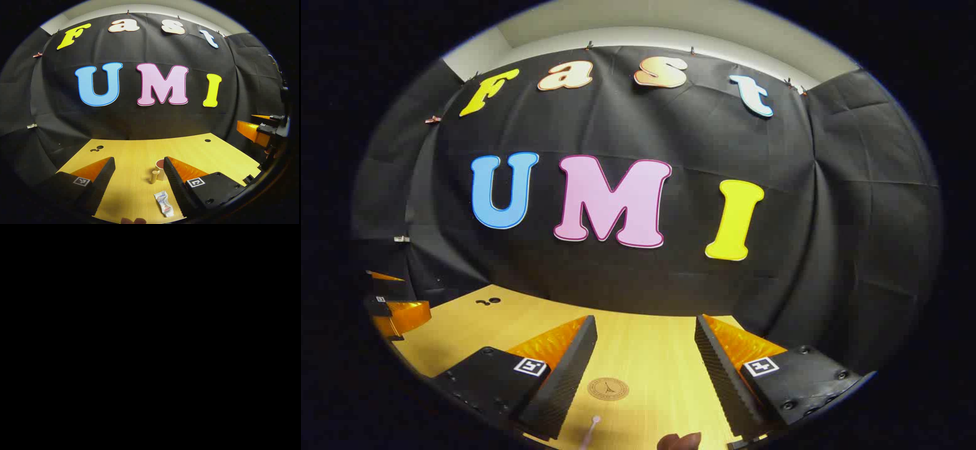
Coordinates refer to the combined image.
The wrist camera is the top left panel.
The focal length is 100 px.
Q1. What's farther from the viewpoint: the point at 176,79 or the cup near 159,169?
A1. point at 176,79

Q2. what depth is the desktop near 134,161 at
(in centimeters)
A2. 48

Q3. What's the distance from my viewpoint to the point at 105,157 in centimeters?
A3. 48

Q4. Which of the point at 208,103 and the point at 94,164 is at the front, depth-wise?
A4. point at 94,164

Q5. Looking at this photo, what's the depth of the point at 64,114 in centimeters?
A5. 56

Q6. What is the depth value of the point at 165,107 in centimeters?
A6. 67

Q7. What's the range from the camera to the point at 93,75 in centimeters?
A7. 53

